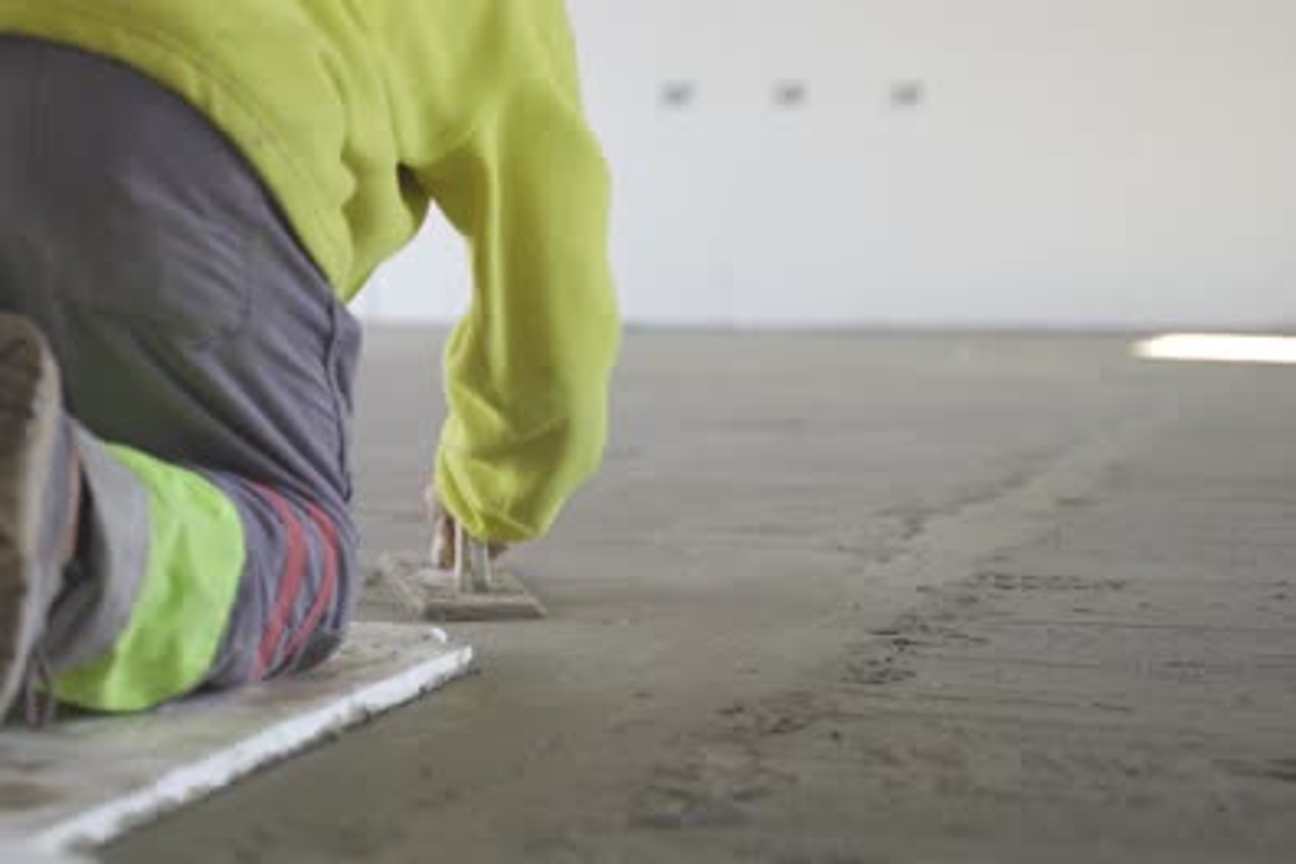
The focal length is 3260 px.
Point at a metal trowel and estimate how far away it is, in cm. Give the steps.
Position in the image: (459, 584)
Edges: (381, 567), (544, 607)
Size in the image = sqrt((544 - 381)^2 + (607 - 567)^2) = 168 px
Real size ≈ 15.6 cm
Depth = focal length * real size / size in the image = 3260 * 15.6 / 168 = 302.7 cm
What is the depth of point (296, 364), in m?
2.44
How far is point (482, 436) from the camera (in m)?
2.77
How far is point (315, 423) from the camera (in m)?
2.48
